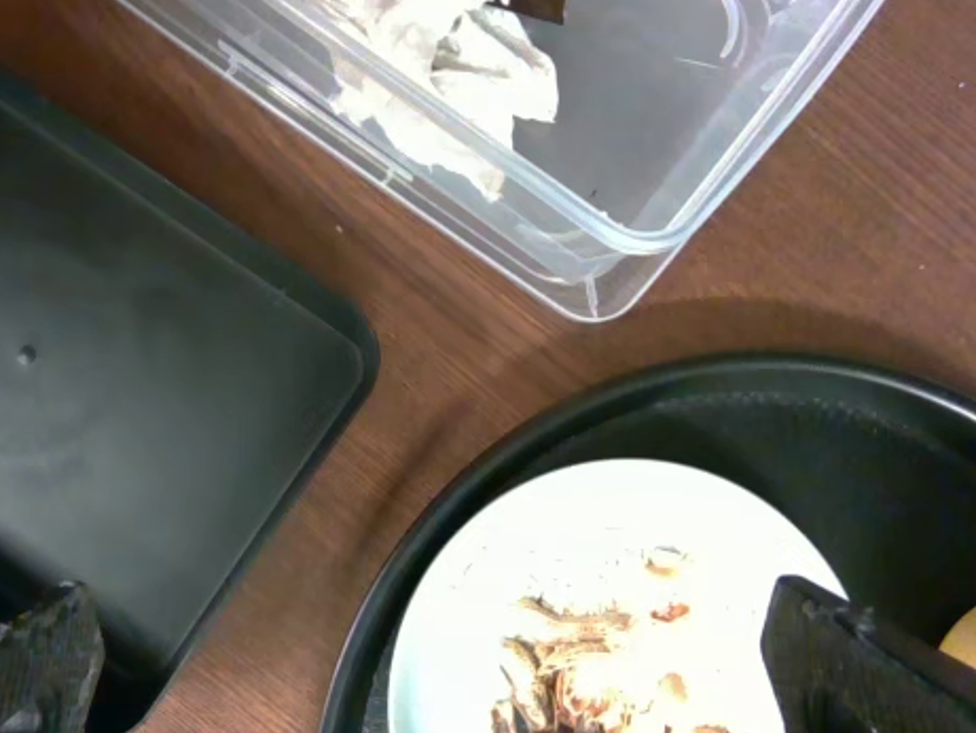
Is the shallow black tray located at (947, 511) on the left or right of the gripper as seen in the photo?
Hmm, right.
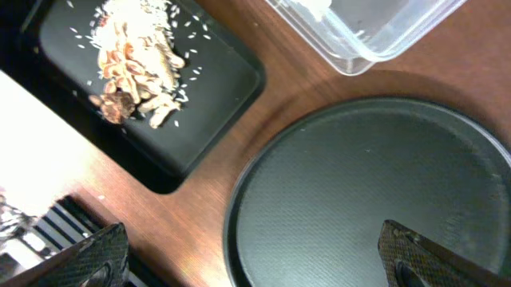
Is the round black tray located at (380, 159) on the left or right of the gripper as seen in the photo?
Hmm, right.
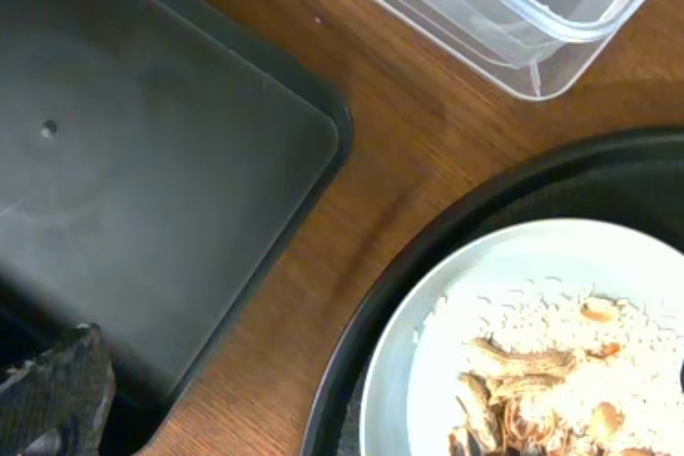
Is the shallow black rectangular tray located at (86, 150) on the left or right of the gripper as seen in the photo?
Hmm, left.
